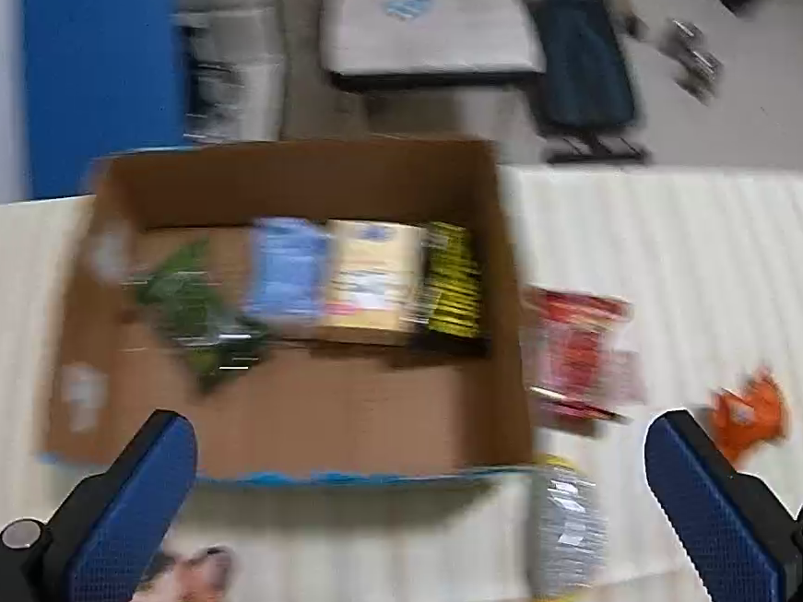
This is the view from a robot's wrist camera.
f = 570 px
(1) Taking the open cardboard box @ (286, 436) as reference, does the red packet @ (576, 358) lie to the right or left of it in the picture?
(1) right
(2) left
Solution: 1
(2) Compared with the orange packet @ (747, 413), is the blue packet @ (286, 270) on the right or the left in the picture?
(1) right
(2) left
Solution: 2
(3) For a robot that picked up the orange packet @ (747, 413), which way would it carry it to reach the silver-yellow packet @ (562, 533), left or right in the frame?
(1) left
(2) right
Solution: 1
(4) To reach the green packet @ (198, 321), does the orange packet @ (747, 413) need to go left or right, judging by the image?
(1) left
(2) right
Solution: 1
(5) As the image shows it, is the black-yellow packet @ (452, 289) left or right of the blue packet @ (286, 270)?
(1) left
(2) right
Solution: 2
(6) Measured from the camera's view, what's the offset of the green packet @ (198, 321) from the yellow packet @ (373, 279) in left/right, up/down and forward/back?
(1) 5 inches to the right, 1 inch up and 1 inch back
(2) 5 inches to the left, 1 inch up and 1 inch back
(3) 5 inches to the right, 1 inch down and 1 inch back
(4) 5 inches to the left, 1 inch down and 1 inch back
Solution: 4
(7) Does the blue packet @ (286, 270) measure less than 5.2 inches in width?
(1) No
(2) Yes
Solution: 2
